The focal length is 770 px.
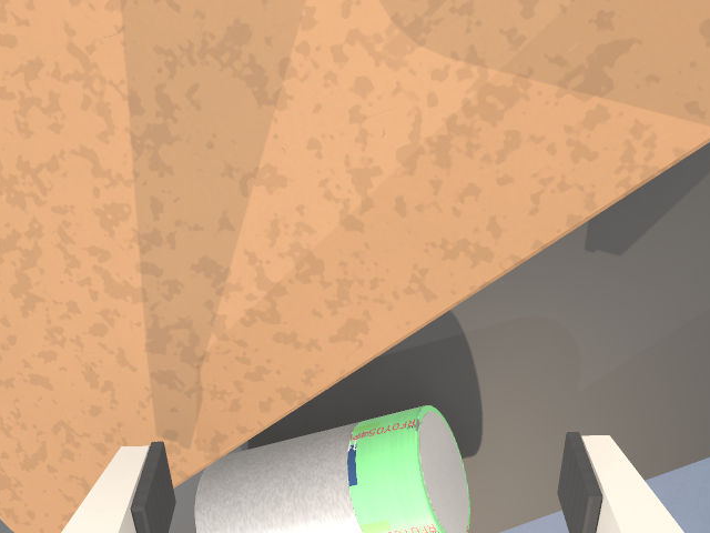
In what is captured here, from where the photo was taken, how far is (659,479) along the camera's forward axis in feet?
0.621

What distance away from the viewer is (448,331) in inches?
7.34

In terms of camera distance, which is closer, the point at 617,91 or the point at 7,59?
the point at 617,91

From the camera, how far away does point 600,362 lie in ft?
0.591

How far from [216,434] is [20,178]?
0.060 m

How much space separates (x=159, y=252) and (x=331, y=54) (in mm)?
48

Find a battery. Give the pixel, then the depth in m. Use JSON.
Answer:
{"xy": [343, 481], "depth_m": 0.176}

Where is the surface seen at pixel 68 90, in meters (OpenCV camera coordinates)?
(-0.048, -0.030, 0.130)

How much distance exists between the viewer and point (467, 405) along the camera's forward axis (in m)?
0.193

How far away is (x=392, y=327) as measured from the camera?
0.133 metres

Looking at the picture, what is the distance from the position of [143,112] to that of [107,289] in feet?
0.117

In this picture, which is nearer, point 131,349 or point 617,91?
point 617,91

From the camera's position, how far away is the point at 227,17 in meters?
0.118

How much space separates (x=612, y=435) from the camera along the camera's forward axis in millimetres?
187

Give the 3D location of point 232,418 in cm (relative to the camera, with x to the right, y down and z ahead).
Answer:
(-2.4, 2.9, 14.9)

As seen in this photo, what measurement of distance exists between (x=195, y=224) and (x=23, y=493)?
0.082 meters

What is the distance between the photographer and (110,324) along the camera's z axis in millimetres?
147
